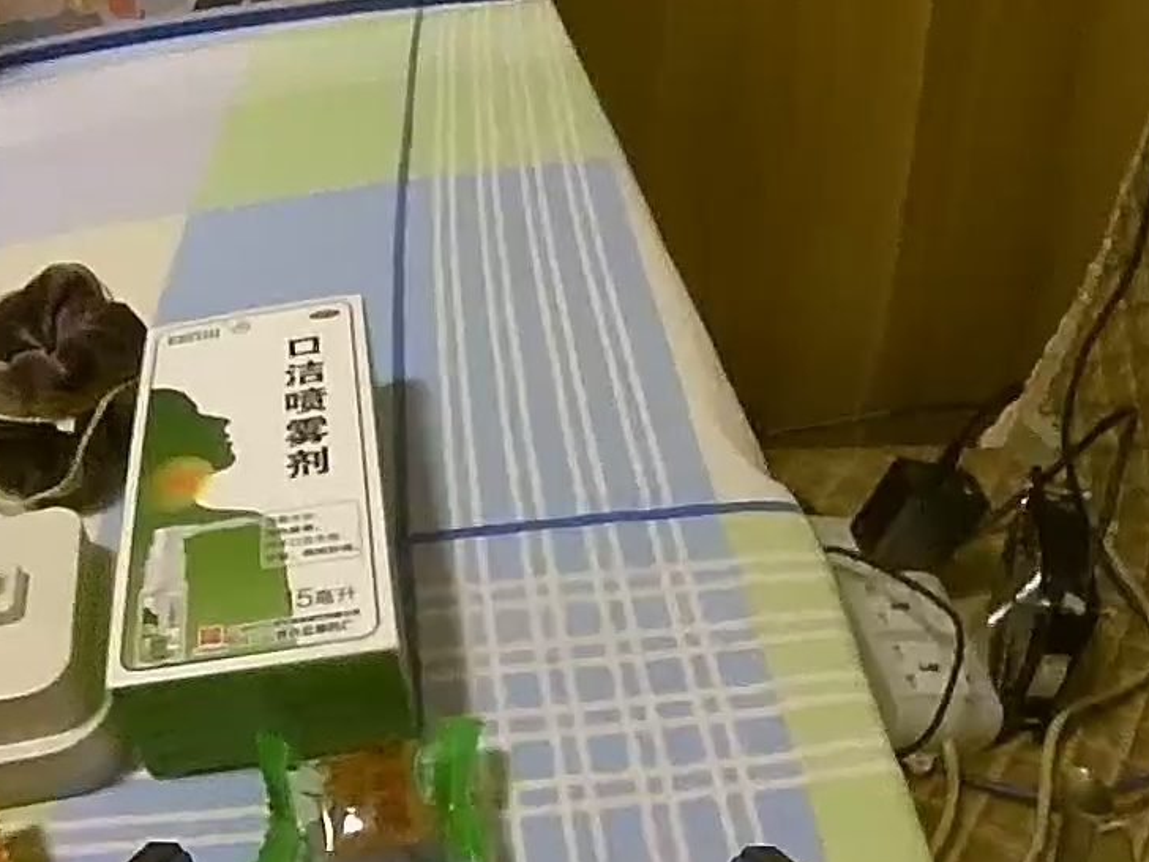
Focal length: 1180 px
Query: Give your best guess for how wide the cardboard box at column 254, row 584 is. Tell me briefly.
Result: Somewhere near 2.2 inches.
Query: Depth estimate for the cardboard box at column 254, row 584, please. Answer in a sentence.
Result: The cardboard box at column 254, row 584 sits about 8.9 inches away.
